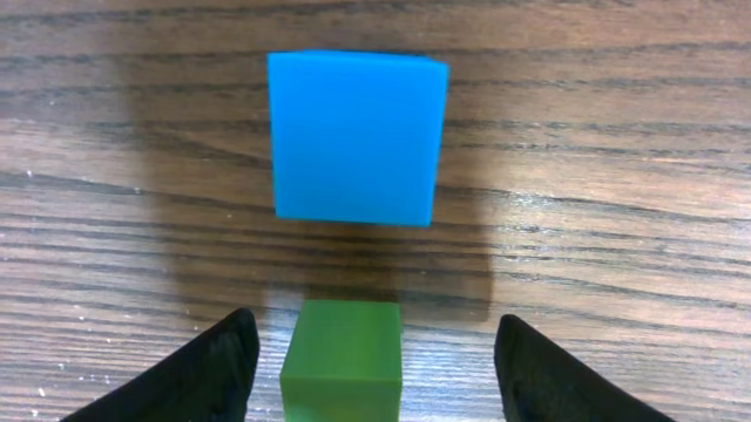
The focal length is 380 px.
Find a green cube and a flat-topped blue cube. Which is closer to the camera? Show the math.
Green cube: pixel (340, 376), depth ~ 7.9 cm
Flat-topped blue cube: pixel (358, 101), depth ~ 5.8 cm
Compare the depths: 5.8 < 7.9
Closer: flat-topped blue cube
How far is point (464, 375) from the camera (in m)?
0.114
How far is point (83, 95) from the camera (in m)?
0.083
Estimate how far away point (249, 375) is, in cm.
9.4
